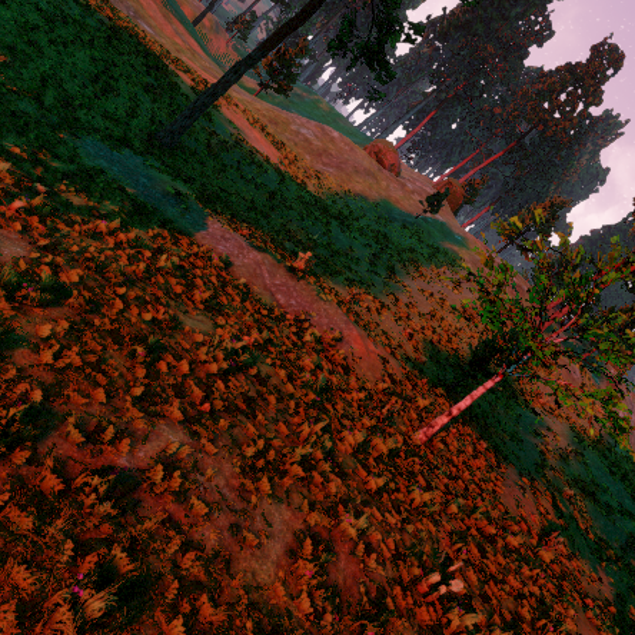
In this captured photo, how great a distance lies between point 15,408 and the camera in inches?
237

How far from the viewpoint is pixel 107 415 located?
22.2ft

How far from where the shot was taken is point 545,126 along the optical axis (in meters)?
63.6

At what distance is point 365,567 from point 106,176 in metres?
14.8

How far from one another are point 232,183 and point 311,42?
7024 centimetres

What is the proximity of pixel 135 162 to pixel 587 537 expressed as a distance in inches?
836

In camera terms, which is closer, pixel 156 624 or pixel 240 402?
pixel 156 624

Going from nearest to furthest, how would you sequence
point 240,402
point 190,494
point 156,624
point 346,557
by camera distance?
1. point 156,624
2. point 190,494
3. point 346,557
4. point 240,402

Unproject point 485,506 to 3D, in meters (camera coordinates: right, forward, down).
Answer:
(4.59, 11.69, 5.16)

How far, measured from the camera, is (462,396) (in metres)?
18.0

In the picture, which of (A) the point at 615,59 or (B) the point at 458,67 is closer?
(A) the point at 615,59

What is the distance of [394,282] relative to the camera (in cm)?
2498

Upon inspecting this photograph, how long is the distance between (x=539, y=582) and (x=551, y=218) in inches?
1920

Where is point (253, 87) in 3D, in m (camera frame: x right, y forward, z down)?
(-8.09, 65.31, -30.75)

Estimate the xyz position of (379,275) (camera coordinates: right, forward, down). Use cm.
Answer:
(354, 2513, -227)

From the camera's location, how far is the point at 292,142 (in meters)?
39.2

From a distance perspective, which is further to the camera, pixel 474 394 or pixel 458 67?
pixel 458 67

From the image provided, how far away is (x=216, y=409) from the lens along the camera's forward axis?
782cm

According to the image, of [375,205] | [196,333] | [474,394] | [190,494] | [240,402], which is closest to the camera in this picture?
[190,494]

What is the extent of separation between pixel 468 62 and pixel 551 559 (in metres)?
77.9

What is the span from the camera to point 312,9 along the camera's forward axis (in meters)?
19.6

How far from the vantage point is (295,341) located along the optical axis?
1285cm

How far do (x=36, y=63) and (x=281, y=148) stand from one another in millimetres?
19156
